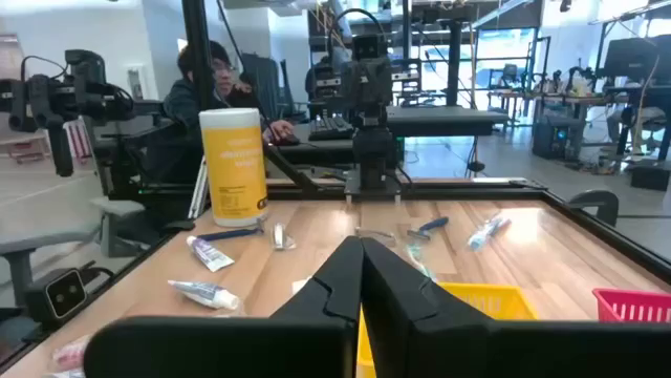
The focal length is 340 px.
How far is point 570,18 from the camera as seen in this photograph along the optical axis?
4.09 meters

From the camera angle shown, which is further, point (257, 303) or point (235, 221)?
point (235, 221)

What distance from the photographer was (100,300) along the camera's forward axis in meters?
0.43

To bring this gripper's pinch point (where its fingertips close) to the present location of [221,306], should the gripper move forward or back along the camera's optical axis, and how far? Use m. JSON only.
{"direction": "forward", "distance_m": 0.286}

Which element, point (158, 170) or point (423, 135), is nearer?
point (158, 170)

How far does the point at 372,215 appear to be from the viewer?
2.224ft

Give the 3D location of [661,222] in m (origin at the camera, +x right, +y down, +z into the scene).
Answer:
(2.554, 0.246, 2.620)

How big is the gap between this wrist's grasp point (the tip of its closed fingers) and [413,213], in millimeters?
588

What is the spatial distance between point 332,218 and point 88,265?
0.40m

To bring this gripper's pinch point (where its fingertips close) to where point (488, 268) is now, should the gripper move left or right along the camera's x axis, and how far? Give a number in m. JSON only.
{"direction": "right", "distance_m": 0.206}

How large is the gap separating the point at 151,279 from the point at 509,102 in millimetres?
5310

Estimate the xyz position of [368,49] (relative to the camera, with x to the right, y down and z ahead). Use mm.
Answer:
(62, -246, 593)

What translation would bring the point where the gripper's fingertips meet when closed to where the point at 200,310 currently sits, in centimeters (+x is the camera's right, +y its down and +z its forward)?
(-16.8, 12.4, 29.4)

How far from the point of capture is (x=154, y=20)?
3.26 m

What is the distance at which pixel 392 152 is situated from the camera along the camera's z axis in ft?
2.40

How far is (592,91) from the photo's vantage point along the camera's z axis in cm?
396.5

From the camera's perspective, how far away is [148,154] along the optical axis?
2.705ft

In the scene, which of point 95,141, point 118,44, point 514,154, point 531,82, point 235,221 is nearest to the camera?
point 235,221

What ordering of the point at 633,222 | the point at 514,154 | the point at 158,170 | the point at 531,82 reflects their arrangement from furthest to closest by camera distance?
the point at 514,154, the point at 531,82, the point at 633,222, the point at 158,170

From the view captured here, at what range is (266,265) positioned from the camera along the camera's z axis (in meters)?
0.50

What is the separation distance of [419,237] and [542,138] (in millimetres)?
4804

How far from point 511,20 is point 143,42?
4.34m

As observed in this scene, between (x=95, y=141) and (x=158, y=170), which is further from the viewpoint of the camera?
(x=158, y=170)

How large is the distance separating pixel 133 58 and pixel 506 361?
3.96m

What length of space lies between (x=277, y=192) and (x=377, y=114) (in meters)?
0.29

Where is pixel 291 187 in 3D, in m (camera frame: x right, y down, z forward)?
(-0.098, -0.007, 0.817)

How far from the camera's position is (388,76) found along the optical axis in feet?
1.82
